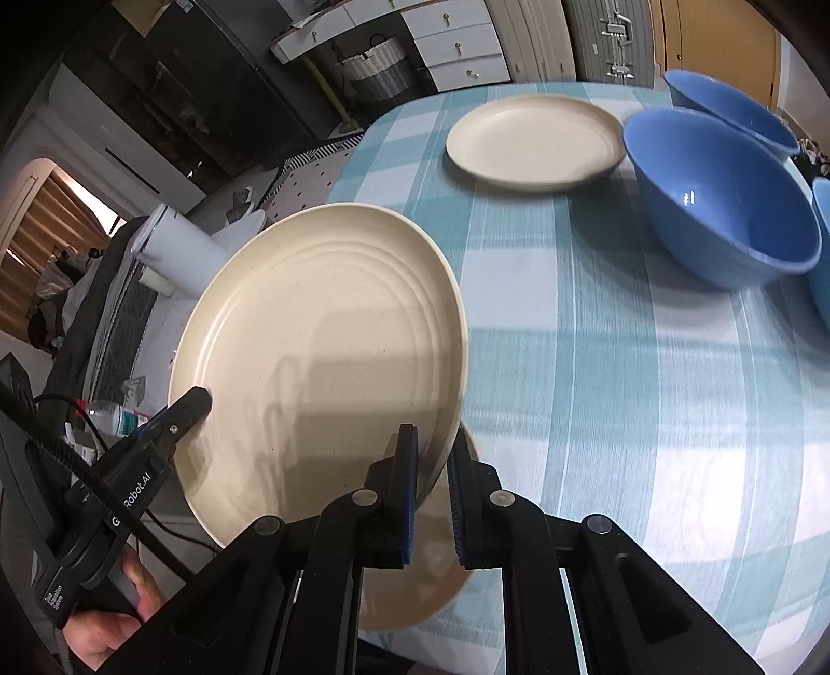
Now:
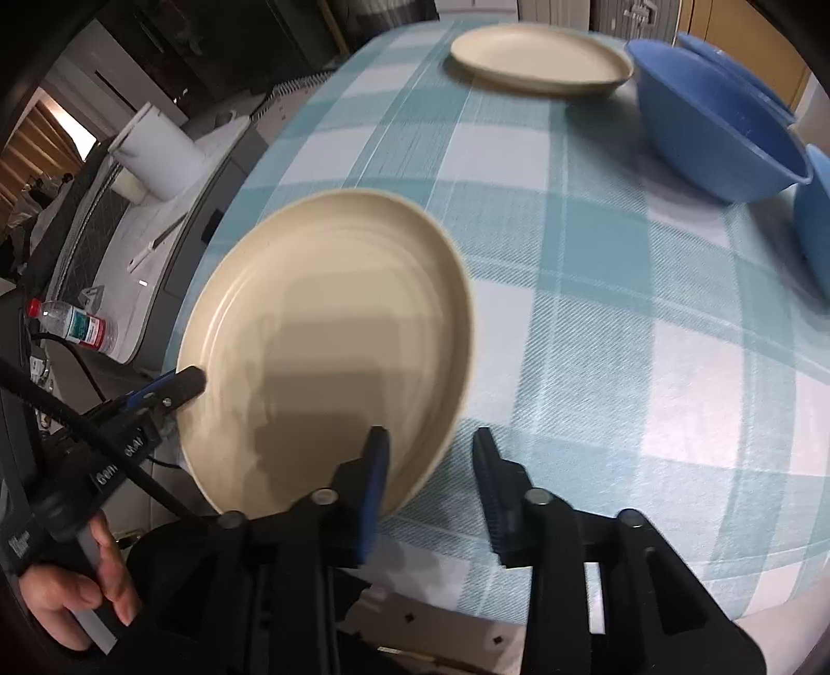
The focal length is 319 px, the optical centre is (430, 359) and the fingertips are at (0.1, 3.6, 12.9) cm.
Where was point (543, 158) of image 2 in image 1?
[552, 284]
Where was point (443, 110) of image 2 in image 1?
[450, 230]
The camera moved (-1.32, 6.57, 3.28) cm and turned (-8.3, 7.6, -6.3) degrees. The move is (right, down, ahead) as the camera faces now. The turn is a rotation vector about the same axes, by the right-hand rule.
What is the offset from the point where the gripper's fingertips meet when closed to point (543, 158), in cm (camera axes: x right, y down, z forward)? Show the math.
Same point in image 1: (552, 284)
Lens distortion: too large to triangulate
Estimated depth ≈ 18.1 cm
Right of the camera ≈ 7.9 cm
Down from the camera ≈ -14.1 cm
Offset = (right, down, depth) − fingertips = (7.9, -14.1, 18.1) − (0.1, 3.6, 12.9) = (7.8, -17.7, 5.2) cm
Between the fingers? no
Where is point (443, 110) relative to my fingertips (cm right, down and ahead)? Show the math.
Same point in image 1: (450, 230)
Lens distortion: too large to triangulate
Estimated depth ≈ 21.2 cm
Right of the camera ≈ 1.2 cm
Down from the camera ≈ -21.4 cm
Offset = (right, down, depth) − fingertips = (1.2, -21.4, 21.2) − (0.1, 3.6, 12.9) = (1.1, -25.0, 8.3) cm
Between the fingers? no
